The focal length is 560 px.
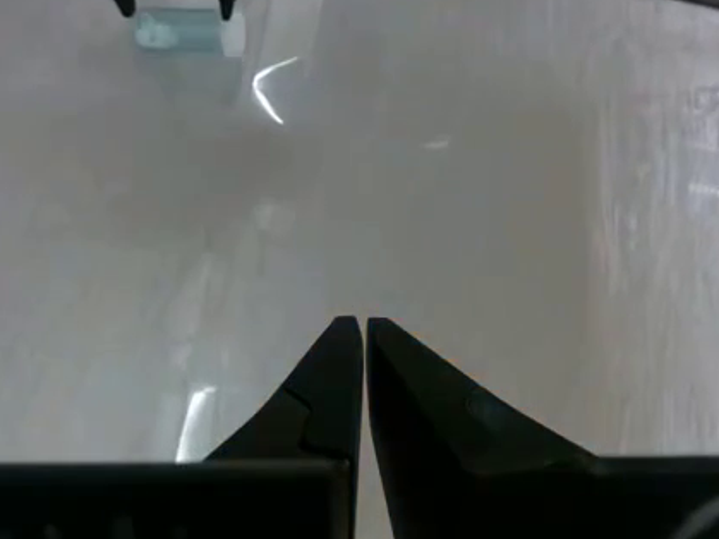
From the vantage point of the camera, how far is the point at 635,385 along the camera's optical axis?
0.287 meters

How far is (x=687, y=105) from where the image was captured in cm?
36.8

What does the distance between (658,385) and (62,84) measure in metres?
0.356

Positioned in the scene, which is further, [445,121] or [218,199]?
[445,121]

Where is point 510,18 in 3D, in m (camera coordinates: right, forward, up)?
(0.100, 0.376, 0.168)

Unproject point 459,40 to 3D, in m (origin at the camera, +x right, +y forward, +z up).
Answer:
(0.064, 0.362, 0.148)

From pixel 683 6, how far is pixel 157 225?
0.390 meters

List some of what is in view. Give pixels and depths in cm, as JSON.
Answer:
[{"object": "bottle", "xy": [182, 28], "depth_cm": 32.5}]

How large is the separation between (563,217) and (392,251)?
103 millimetres

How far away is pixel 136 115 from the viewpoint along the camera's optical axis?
11.95 inches

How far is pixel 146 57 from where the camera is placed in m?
0.319

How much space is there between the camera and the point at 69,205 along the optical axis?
0.906 ft

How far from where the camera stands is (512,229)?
1.026 ft

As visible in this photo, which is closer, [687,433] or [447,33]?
[687,433]

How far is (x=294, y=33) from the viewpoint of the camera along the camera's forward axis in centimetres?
34.3

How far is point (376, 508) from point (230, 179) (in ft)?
0.586

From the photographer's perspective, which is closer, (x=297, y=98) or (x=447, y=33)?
(x=297, y=98)

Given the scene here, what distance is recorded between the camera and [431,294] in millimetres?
288
